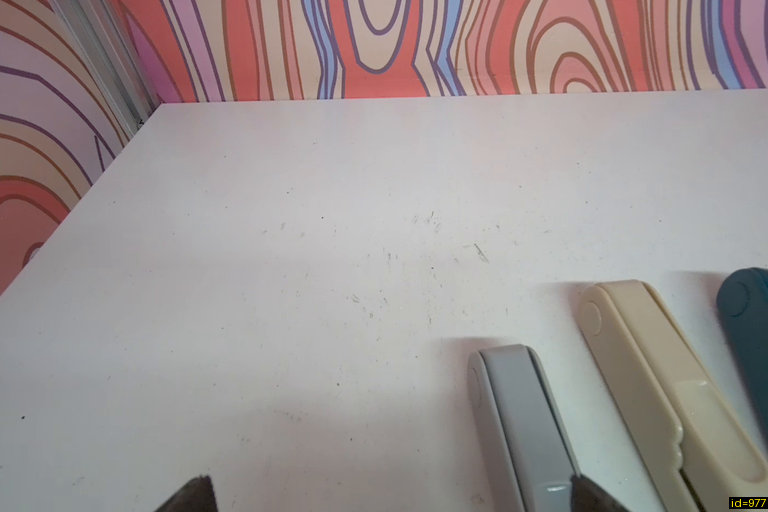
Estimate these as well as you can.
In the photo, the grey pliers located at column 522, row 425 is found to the right of the gripper.
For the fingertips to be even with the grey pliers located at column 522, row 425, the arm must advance 44 mm.
